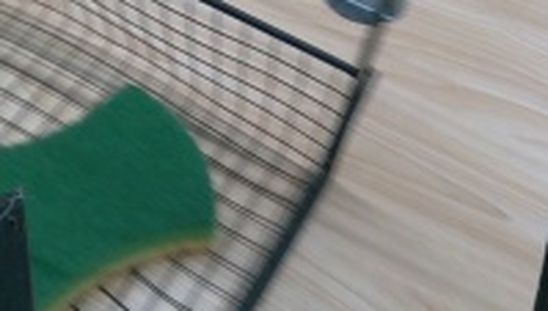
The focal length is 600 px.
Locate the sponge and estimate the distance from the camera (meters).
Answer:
(92,188), 0.250 meters

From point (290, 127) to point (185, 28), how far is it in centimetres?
8.0

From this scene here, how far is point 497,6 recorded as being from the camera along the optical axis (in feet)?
1.169

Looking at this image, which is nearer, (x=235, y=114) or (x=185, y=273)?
(x=185, y=273)

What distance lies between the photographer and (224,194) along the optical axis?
26.5 centimetres

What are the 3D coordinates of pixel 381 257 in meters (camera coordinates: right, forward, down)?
(0.046, 0.259, 0.044)

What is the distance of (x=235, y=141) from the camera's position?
0.281 meters

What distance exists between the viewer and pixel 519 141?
11.98 inches

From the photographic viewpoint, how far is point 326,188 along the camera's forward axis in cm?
27.4

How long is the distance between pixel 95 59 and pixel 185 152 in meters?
0.075

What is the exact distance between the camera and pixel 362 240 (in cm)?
26.3

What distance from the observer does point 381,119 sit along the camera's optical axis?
30.1cm

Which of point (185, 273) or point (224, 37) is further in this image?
point (224, 37)

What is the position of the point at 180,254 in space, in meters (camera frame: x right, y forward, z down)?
(-0.039, 0.247, 0.042)

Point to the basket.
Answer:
[199,4]

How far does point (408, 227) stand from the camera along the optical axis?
0.883 feet

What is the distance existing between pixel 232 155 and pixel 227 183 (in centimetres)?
1.5

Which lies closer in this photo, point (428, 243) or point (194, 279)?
point (194, 279)
